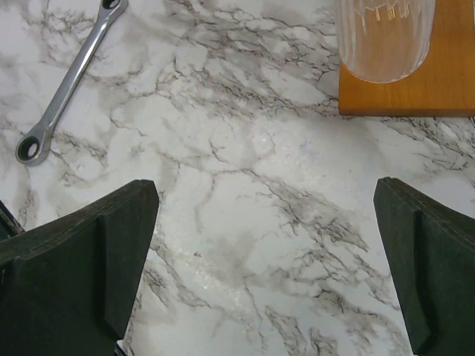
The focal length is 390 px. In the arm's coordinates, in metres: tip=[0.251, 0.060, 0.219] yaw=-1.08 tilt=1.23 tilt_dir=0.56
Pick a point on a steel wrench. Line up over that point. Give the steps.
Steel wrench: at (34, 147)
Where the gripper would land: (323, 239)
Gap right in the image ≈ -0.325 m
Gap up in the image ≈ 0.113 m
Image right, in the arm's axes = (cos(yaw), sin(yaw)) = (cos(-1.08), sin(-1.08)) = (0.471, -0.882)
Image up, in the arm's axes = (-sin(yaw), cos(yaw)) = (0.882, 0.471)
Move = gap right × image right + gap up × image up = -0.325 × (0.471, -0.882) + 0.113 × (0.882, 0.471) = (-0.053, 0.340) m
New position = tip + move = (0.251, 0.060) + (-0.053, 0.340) = (0.198, 0.400) m
Distance to move = √((-0.053)² + 0.340²) = 0.344 m
Already lined up (within 0.02 m)? 0.344 ≥ 0.02, so no
